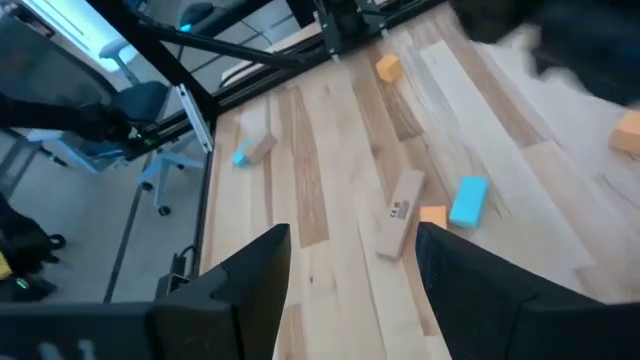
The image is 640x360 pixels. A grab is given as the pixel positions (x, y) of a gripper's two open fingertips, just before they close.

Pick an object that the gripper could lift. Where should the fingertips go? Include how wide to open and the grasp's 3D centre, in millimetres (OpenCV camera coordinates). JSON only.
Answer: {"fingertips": [[448, 199], [493, 209]], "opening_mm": 52, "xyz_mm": [175, 25, 385]}

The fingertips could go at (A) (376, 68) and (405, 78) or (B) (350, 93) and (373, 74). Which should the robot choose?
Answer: A

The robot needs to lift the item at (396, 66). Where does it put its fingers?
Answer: [[379, 83], [402, 62]]

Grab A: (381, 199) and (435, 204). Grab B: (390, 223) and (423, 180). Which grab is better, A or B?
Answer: A

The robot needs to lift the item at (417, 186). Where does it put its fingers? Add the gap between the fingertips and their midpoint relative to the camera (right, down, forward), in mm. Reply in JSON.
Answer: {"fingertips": [[384, 210], [421, 217]], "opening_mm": 51, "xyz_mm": [102, 39, 418]}

